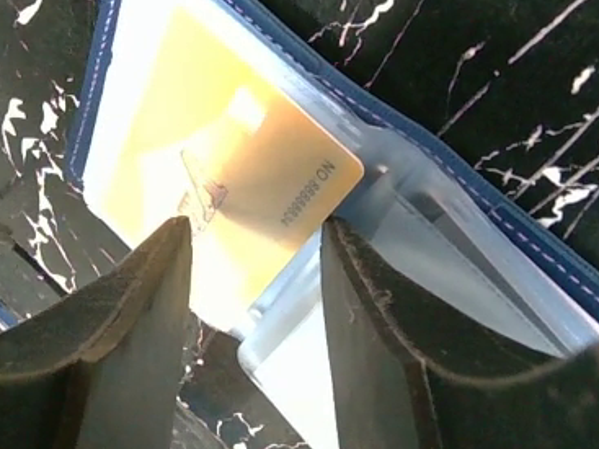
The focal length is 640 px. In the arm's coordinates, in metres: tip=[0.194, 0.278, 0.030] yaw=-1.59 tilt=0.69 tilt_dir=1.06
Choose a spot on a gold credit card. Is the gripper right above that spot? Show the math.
Gold credit card: at (219, 149)
Spot straight below the gripper: (266, 222)
Gap right in the picture ≈ -0.014 m
Gap up in the picture ≈ 0.015 m
Picture right, in the arm's axes = (cos(yaw), sin(yaw)) = (cos(-1.59), sin(-1.59)) = (-0.019, -1.000)
Picture up, in the arm's axes = (-sin(yaw), cos(yaw)) = (1.000, -0.019)
Move = gap right × picture right + gap up × picture up = -0.014 × (-0.019, -1.000) + 0.015 × (1.000, -0.019) = (0.015, 0.014) m
Target = tip + move = (0.194, 0.278) + (0.015, 0.014) = (0.209, 0.292) m
Distance to move = √(0.015² + 0.014²) = 0.021 m
Lined up (within 0.02 m)? 0.021 ≥ 0.02, so no
